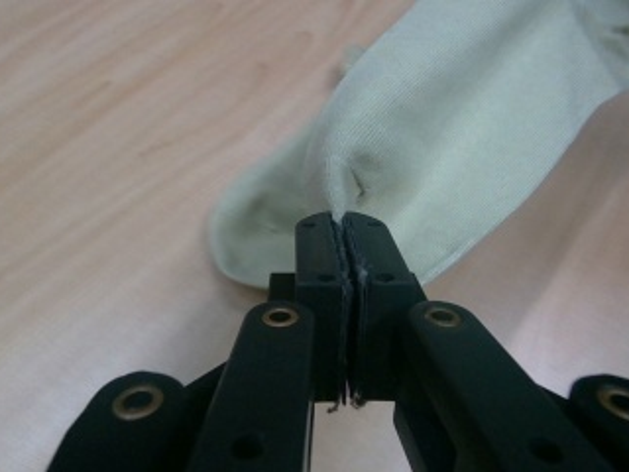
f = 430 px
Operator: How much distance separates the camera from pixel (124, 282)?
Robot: ~197mm
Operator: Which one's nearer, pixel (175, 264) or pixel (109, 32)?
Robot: pixel (175, 264)
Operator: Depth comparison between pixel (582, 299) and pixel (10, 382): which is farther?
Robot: pixel (582, 299)
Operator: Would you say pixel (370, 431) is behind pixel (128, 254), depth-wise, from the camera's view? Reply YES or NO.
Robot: NO
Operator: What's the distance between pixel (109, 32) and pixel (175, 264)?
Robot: ~182mm
